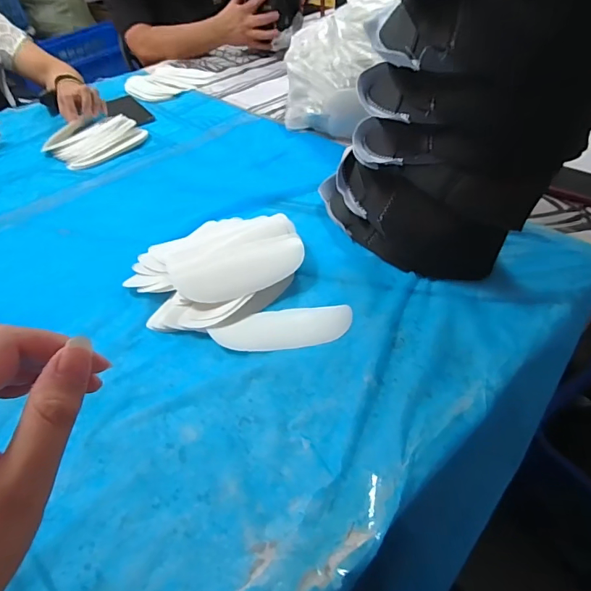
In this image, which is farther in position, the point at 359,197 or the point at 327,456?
the point at 359,197

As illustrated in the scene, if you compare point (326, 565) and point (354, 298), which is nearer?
point (326, 565)

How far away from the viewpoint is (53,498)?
1.236 ft

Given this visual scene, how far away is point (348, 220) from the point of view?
652 millimetres

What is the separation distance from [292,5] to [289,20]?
3.2 cm

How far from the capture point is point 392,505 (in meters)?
0.363

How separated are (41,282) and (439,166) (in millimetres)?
527

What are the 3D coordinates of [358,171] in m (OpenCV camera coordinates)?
(0.088, -0.171, 0.626)

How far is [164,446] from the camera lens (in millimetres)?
407

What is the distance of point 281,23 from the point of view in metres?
1.172

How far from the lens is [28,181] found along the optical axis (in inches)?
31.15

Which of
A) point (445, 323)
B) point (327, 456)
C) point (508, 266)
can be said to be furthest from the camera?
point (508, 266)

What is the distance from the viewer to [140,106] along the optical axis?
974mm

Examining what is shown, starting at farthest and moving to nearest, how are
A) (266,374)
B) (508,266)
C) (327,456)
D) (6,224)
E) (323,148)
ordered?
1. (323,148)
2. (6,224)
3. (508,266)
4. (266,374)
5. (327,456)

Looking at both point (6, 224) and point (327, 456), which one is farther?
point (6, 224)

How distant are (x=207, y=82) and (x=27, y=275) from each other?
0.715 meters

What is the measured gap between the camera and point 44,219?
2.237 ft

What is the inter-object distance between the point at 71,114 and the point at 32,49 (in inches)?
14.79

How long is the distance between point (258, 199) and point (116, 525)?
510mm

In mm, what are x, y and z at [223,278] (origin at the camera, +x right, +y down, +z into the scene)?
(-90, -19, 541)

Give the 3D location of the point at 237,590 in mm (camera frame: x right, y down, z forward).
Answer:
(-45, 231, 321)

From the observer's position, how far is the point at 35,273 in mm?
595

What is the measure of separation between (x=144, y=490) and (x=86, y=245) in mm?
390
